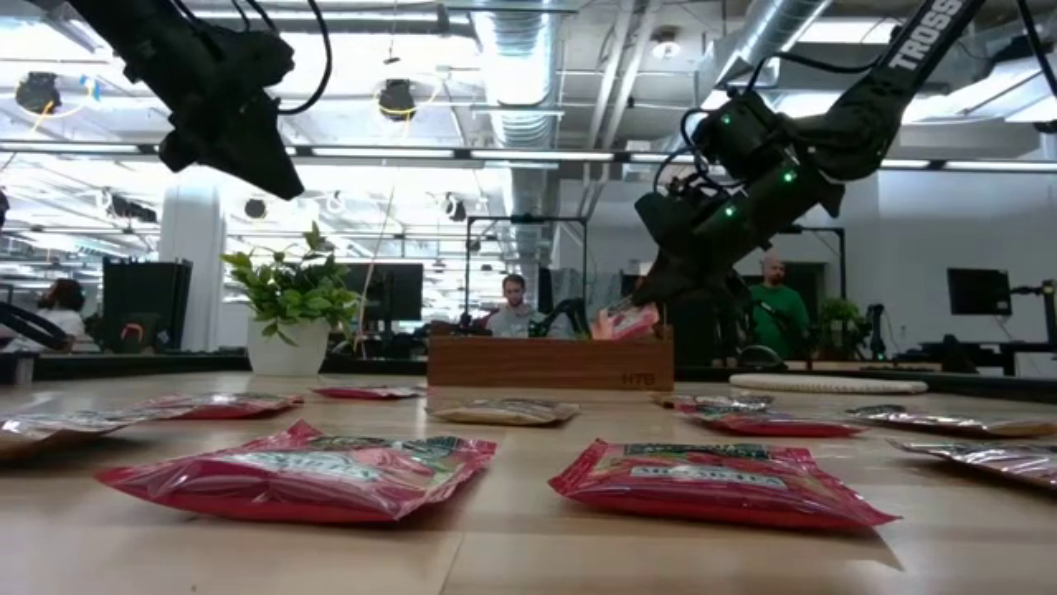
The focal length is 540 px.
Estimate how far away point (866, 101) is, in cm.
46.2
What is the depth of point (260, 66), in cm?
37.7
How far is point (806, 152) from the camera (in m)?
0.540
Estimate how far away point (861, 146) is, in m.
0.461
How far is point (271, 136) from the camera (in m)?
0.448
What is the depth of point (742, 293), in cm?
58.1
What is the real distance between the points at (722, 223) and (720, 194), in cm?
3.6
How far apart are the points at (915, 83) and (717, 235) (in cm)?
20.1
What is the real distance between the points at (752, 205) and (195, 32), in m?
0.489
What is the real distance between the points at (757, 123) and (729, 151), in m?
0.035
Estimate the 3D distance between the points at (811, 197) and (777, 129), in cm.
7.2
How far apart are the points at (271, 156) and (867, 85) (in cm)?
51.2
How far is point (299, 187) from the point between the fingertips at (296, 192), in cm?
1.1
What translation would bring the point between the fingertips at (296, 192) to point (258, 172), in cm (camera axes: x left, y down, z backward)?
2.8, -1.5, 1.2
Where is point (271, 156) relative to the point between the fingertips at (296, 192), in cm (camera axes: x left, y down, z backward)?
0.7, -2.4, 3.1
